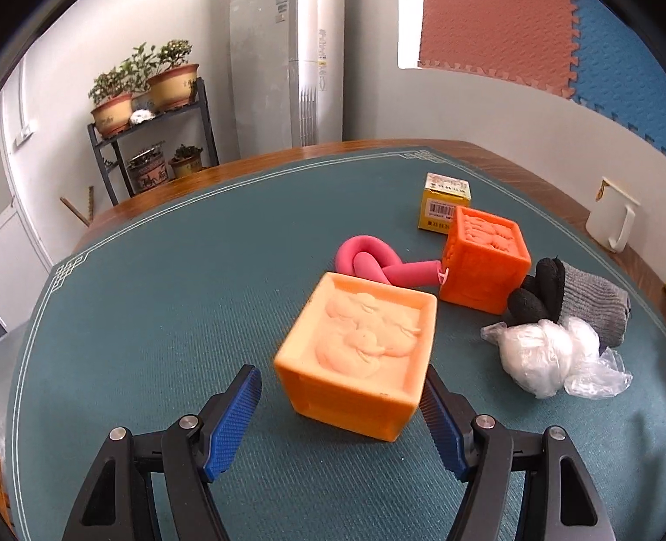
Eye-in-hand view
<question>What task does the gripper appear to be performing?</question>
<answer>The gripper appears to be grasping or releasing a light orange cube on the table.</answer>
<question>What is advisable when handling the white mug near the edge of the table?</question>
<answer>Grasp it securely and keep it upright.</answer>
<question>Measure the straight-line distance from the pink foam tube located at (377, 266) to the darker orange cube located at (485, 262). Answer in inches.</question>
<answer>2.8 in</answer>
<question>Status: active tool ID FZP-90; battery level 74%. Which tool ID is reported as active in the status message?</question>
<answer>FZP-90</answer>
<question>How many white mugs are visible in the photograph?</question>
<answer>There is one white mug.</answer>
